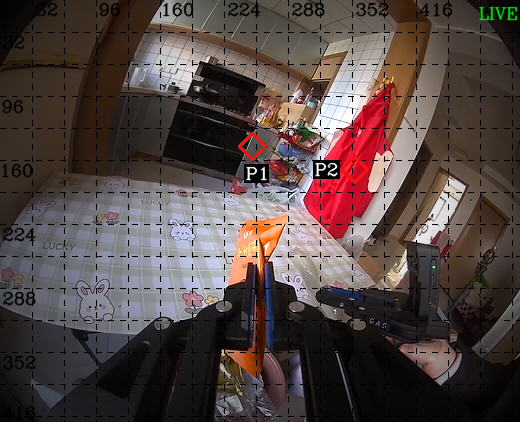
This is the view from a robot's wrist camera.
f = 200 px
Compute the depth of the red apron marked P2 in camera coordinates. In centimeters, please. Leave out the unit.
100
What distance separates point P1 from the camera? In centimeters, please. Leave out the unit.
218
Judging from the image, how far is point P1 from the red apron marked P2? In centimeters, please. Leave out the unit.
143
